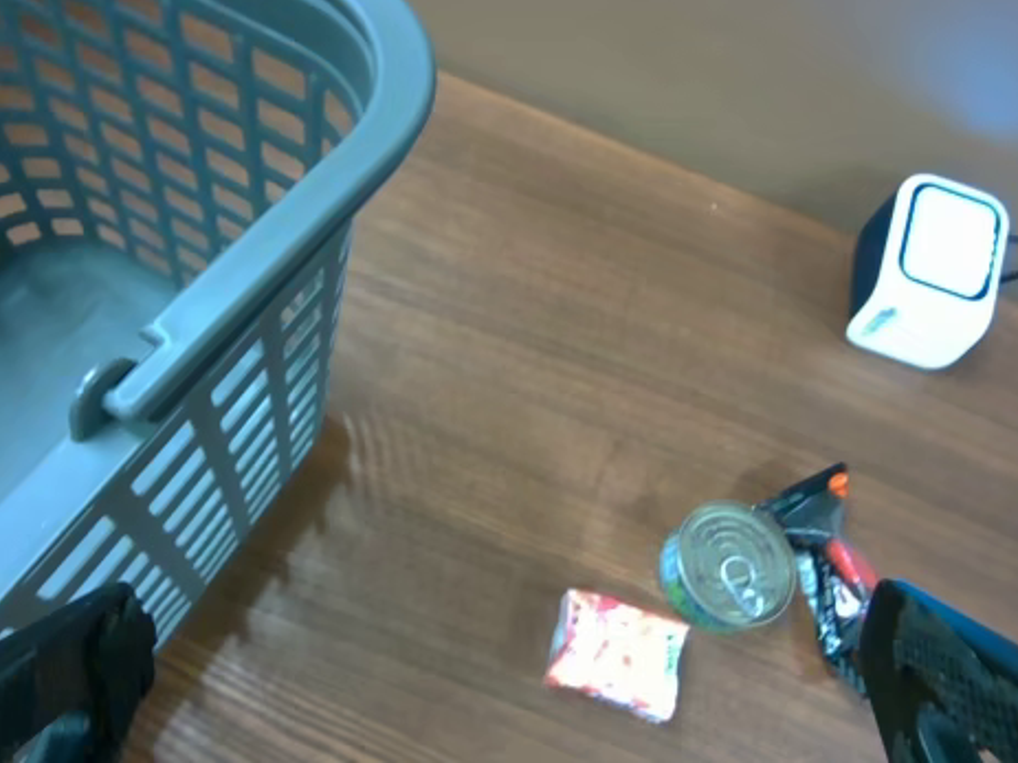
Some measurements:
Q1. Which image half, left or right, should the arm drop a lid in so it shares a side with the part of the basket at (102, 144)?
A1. left

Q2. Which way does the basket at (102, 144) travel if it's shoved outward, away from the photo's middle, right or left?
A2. left

